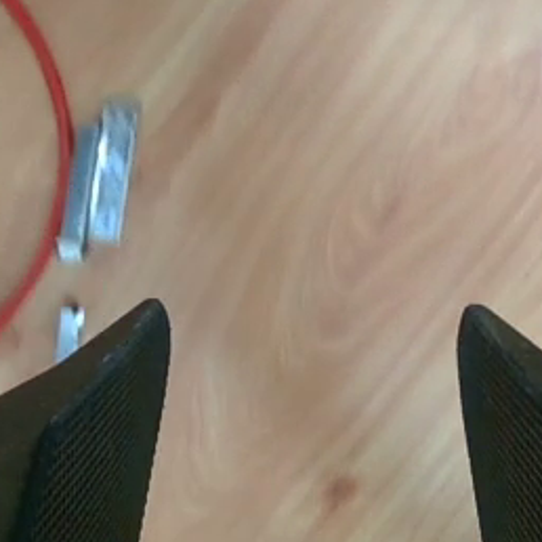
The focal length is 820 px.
Q: Would the grey stub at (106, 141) appear on the left or right if this photo were shown unmirrored?
[A] right [B] left
A: [B] left
Q: Hit the grey stub from its right side, as seen in the image: would it move toward the picture's middle?
[A] no [B] yes
A: [A] no
